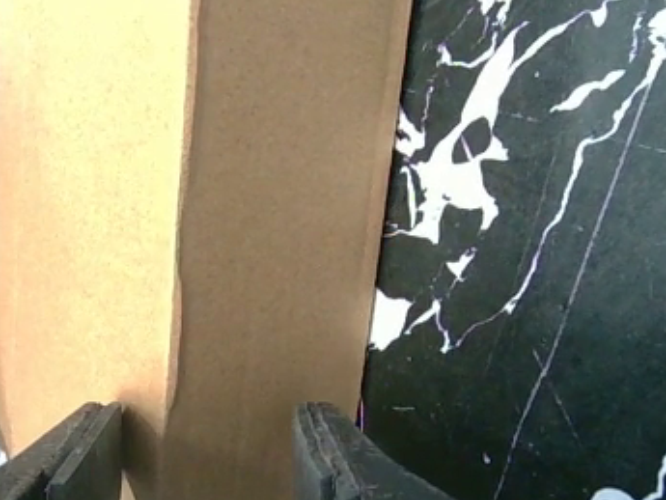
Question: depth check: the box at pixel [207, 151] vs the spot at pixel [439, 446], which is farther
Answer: spot at pixel [439, 446]

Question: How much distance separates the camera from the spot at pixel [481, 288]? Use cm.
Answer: 14.3

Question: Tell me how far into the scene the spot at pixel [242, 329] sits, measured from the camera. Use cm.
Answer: 13.8

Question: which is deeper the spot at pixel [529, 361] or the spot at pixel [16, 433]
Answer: spot at pixel [16, 433]

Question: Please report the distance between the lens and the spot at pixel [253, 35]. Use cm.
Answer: 13.0

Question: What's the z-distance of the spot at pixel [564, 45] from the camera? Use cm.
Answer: 13.1

